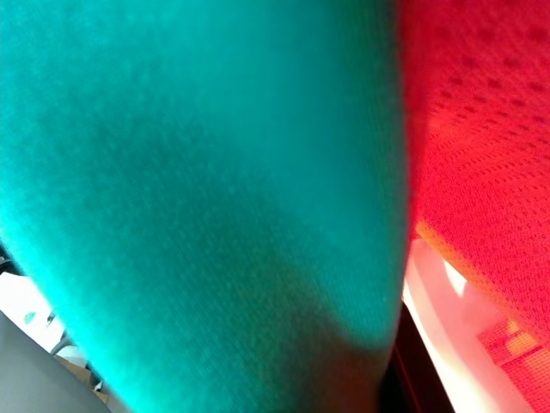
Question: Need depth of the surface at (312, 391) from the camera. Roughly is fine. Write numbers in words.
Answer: Six centimetres.

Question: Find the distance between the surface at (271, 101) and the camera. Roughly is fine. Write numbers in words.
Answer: Five centimetres.

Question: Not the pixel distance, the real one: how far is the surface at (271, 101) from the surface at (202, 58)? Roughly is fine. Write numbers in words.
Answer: One centimetre.

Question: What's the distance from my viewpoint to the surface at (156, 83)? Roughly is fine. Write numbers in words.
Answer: Four centimetres.

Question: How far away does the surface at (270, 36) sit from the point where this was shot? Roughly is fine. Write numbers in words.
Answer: Four centimetres.

